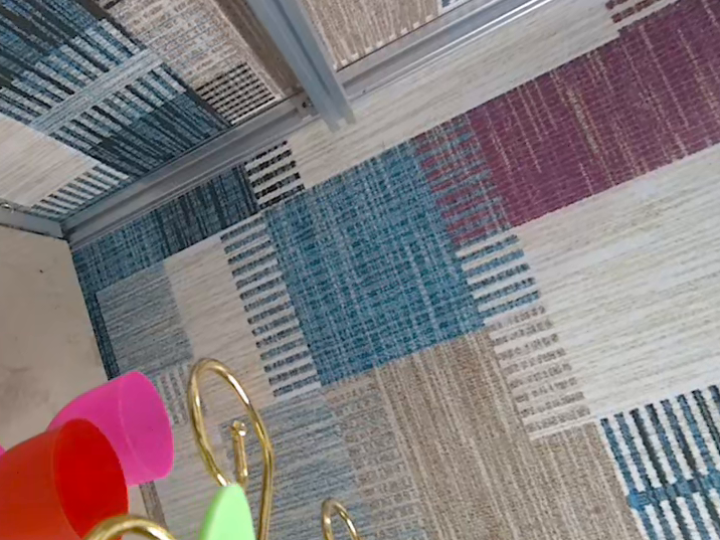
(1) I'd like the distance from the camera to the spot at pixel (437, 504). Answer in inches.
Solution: 31.1 inches
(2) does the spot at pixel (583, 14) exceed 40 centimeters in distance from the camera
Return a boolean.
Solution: True
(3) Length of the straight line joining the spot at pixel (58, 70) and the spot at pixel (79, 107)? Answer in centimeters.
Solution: 7.4 centimeters
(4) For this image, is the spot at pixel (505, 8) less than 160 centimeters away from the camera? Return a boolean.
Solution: True
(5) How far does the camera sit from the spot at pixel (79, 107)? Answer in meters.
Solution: 0.632 meters
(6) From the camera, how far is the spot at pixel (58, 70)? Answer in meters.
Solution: 0.561 meters
